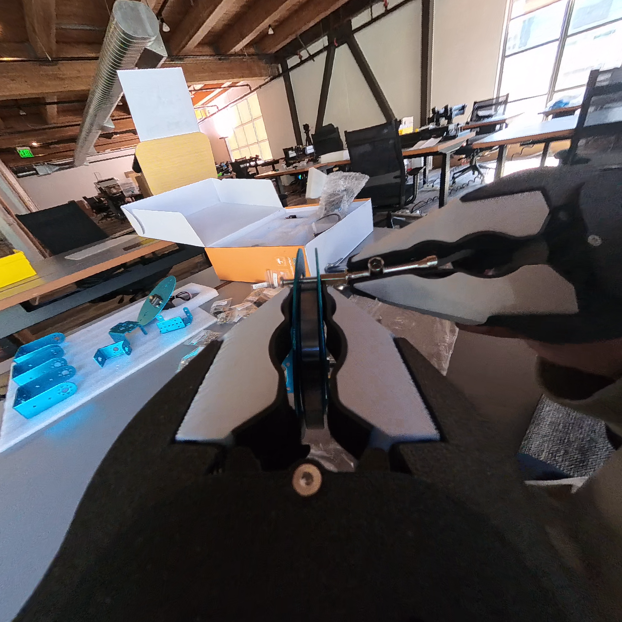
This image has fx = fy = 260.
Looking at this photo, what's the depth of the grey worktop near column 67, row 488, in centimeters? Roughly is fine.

27cm

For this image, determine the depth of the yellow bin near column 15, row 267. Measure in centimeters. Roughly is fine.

109cm

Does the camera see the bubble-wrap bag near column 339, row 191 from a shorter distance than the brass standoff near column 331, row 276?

Nope

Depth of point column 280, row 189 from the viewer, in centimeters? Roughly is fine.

428cm

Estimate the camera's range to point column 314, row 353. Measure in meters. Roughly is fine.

0.11m

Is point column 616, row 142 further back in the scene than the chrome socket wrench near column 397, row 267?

Yep

